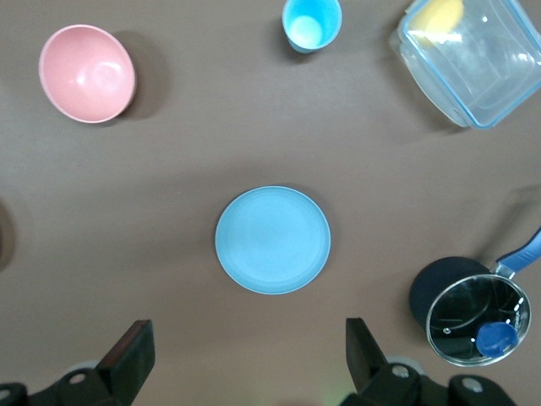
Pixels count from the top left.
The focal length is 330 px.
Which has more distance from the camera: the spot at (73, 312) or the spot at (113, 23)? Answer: spot at (73, 312)
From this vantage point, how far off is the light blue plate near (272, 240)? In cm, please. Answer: 59.2
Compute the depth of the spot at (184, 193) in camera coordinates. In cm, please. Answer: 57.3
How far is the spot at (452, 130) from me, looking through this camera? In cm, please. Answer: 54.6
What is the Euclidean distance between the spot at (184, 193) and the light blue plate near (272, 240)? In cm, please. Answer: 17.7
